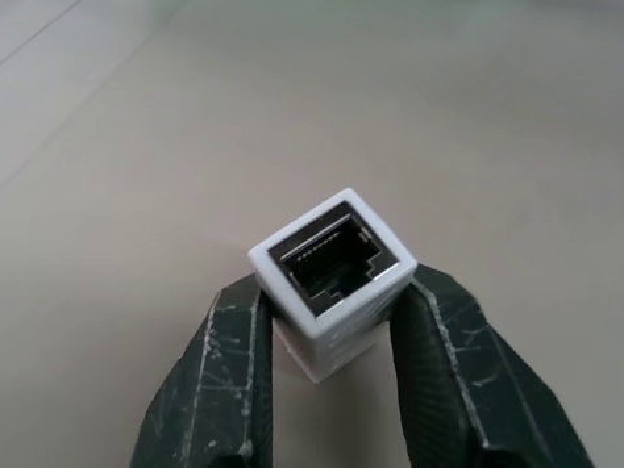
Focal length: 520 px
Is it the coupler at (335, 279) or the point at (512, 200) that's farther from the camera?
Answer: The point at (512, 200) is farther.
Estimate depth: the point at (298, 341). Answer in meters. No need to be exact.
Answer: Roughly 0.09 m from the viewpoint.
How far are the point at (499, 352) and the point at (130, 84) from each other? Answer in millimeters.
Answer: Around 158 mm.
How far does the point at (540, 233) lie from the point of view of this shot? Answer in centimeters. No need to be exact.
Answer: Maybe 14 cm.
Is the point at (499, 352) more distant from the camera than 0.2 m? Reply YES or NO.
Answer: NO
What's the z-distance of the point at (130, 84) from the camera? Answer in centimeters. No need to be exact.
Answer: I'd say 18 cm.
